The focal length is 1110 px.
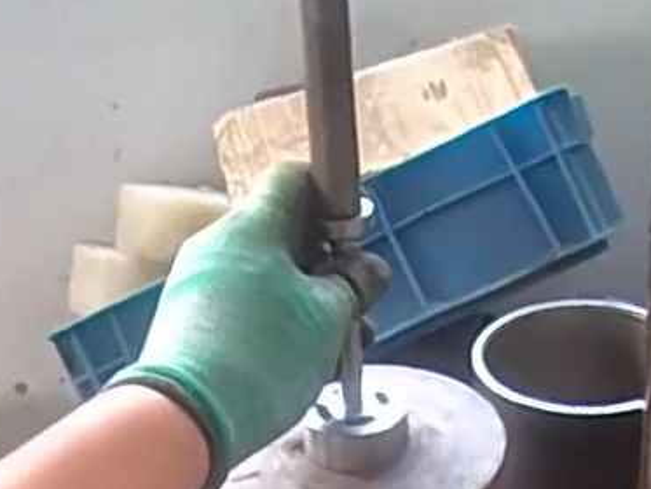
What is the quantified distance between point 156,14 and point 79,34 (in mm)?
72

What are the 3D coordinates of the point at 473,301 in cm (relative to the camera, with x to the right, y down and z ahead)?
(10.7, 4.2, 79.9)

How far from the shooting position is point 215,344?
428 millimetres

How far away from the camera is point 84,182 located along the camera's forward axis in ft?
3.60

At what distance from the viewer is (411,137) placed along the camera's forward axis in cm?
84.8

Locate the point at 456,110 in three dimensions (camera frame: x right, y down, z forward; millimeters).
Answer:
(100, -101, 861)

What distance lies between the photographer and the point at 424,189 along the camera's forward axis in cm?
81.3

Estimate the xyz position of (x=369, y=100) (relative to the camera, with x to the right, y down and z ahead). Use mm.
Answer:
(34, -108, 858)

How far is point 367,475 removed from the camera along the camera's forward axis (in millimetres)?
525

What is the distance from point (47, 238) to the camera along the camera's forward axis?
1.11m

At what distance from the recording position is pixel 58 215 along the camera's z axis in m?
1.10

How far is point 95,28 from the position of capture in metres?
1.04

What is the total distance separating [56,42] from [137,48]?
0.07m

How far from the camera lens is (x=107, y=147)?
1.09 metres

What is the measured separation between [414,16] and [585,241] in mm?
361

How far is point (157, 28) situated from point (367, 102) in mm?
280
